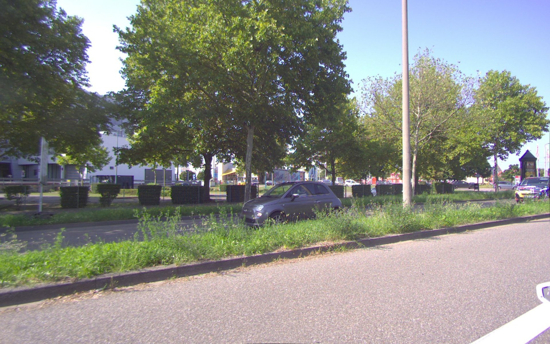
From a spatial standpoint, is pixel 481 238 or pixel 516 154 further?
pixel 516 154

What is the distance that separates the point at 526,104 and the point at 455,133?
22.2 ft

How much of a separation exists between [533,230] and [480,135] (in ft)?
86.5

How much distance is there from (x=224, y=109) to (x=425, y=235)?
11.0 m

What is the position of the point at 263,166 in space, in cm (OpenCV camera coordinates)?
(-129, -70, 2754)

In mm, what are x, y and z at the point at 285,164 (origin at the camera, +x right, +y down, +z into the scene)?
(1005, -1135, 34355)

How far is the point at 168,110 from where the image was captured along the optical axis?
585 inches

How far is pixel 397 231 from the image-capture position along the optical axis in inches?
267

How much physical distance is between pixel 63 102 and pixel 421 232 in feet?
73.4

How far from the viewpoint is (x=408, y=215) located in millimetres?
7601

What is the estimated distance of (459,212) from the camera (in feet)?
28.7

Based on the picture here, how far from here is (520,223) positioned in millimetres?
9156

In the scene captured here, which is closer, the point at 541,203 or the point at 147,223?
the point at 147,223

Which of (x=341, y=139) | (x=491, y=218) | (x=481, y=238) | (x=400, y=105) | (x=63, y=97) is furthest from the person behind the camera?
(x=341, y=139)

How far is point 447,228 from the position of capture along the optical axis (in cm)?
776

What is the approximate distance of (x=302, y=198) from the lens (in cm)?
883

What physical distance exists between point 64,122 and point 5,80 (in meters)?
8.80

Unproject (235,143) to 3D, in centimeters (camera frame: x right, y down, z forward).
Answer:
(-304, -211, 2035)

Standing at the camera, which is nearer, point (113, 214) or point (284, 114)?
point (113, 214)

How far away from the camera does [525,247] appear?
6031 millimetres

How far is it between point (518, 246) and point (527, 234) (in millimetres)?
1675

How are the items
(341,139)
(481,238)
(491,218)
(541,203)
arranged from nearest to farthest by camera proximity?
(481,238) < (491,218) < (541,203) < (341,139)

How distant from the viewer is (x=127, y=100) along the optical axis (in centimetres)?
1982
